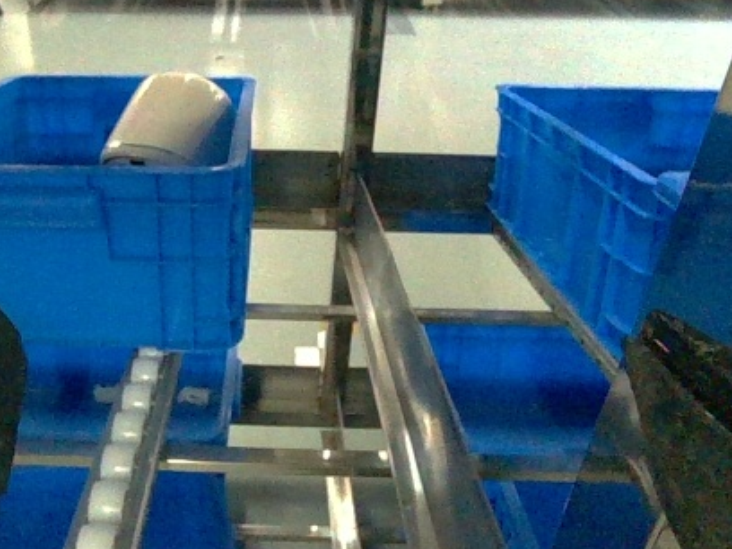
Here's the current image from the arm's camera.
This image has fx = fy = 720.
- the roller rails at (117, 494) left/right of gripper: Left.
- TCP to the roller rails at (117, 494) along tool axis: 0.222 m.
